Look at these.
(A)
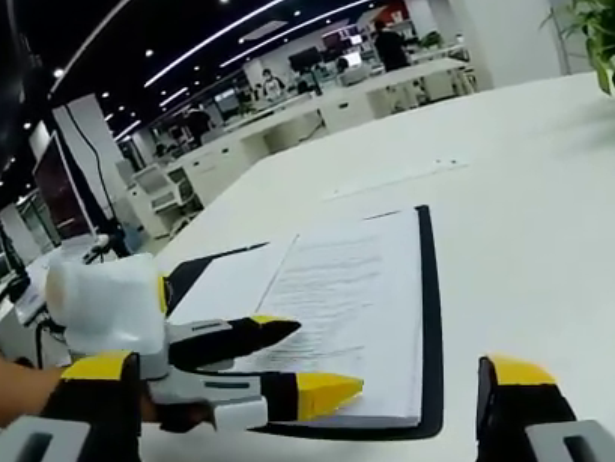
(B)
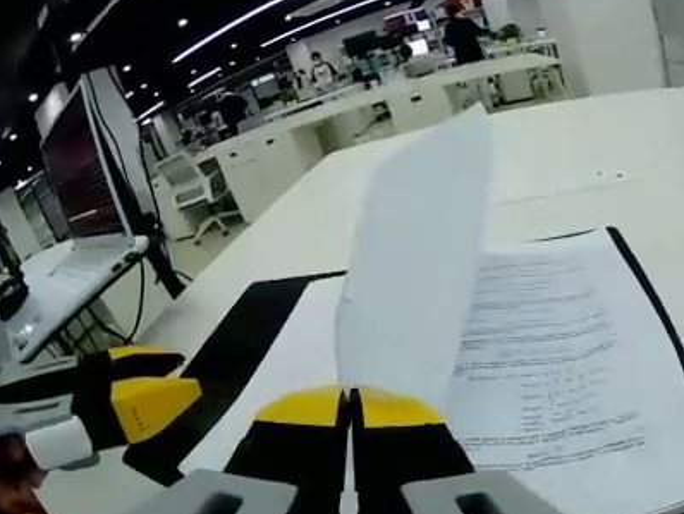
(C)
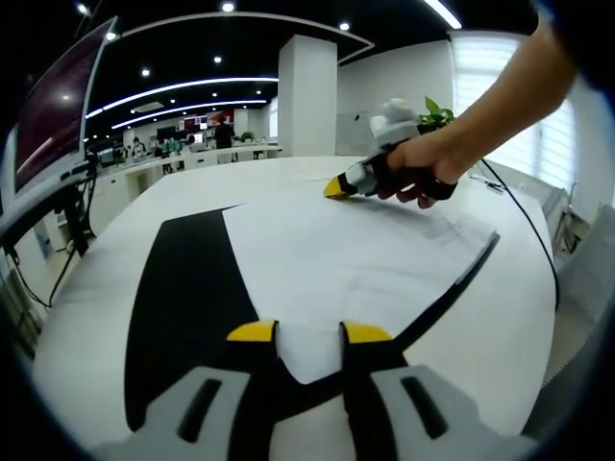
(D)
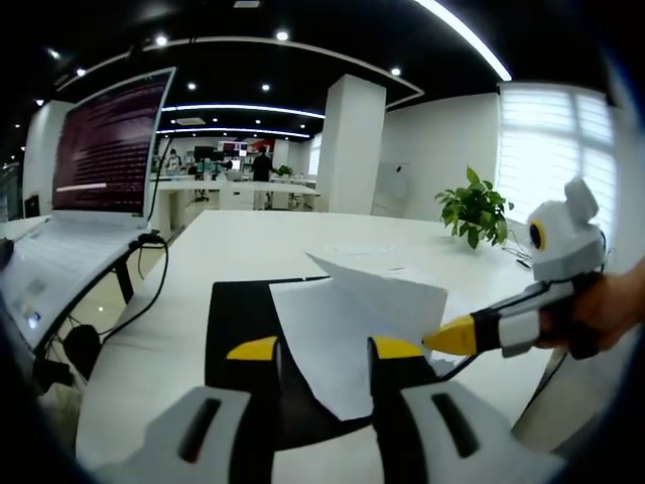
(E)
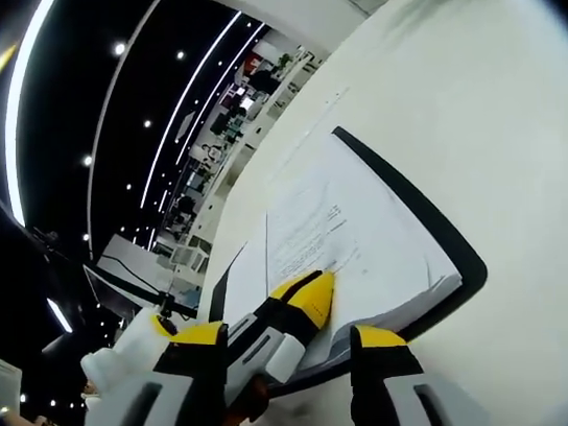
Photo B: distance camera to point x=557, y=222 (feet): 1.2
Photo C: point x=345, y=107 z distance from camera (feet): 11.2
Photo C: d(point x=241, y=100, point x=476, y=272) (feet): 24.0
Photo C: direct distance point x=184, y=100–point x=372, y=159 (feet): 23.3
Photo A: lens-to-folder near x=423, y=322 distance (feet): 0.8
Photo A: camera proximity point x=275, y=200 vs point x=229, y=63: point x=275, y=200
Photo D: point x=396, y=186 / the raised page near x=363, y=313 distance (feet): 11.2
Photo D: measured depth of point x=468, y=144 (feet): 7.1
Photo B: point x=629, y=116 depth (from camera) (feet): 1.9
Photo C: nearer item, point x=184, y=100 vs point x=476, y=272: point x=476, y=272
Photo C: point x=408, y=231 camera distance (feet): 0.7
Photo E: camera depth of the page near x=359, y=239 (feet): 0.6
